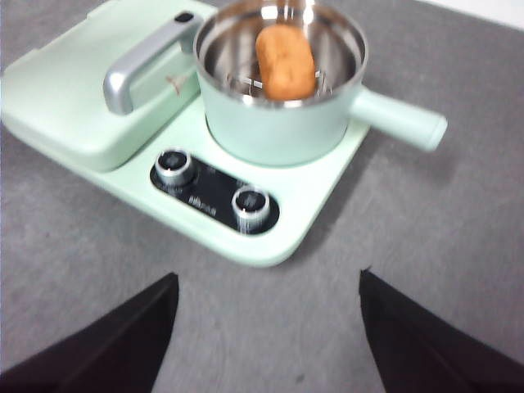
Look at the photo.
With col = 1 - int(2 * x / width), which index would the lid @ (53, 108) get, column 0 or column 1? Answer: column 1
Suppose the lid is centered in the frame; which way should the camera turn to center the orange-brown potato instead, right or left? Answer: right
